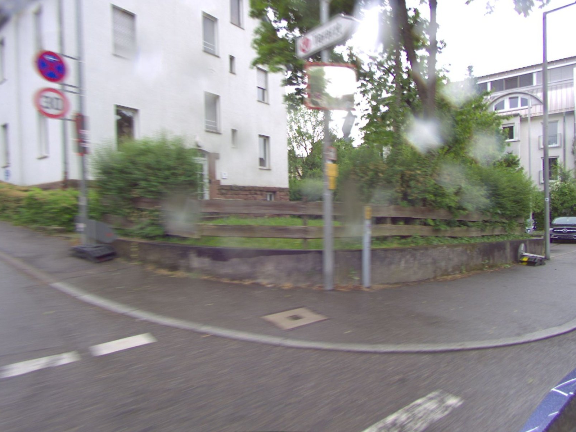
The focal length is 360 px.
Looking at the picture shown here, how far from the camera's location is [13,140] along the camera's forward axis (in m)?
13.3

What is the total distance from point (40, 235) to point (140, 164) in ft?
11.6

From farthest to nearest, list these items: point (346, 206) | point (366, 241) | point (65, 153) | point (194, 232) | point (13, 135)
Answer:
1. point (13, 135)
2. point (65, 153)
3. point (366, 241)
4. point (346, 206)
5. point (194, 232)

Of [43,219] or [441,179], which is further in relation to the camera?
[43,219]

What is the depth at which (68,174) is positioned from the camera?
1069cm

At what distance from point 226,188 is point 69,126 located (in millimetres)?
6618

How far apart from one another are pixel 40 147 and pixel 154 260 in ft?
29.8

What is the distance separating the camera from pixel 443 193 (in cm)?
842

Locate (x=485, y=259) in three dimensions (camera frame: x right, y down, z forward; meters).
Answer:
(5.02, 1.06, 9.27)

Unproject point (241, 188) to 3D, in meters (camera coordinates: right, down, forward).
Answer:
(-2.15, -1.25, 16.43)

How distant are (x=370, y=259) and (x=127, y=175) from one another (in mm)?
5022

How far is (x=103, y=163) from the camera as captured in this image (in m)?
7.37

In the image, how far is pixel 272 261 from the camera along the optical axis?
6.02 meters

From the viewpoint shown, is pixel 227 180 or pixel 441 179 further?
pixel 227 180

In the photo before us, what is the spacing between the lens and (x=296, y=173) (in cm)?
3932

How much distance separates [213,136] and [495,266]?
36.9 feet

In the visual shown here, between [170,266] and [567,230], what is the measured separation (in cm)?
2333

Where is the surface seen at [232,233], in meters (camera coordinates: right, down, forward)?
(-1.03, 0.32, 6.56)

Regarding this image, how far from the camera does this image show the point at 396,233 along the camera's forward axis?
25.2 feet

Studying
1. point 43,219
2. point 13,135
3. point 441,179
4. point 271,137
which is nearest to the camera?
point 441,179

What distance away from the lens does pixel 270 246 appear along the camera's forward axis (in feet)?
20.1

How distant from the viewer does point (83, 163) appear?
21.4ft

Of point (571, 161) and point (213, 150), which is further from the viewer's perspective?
point (571, 161)
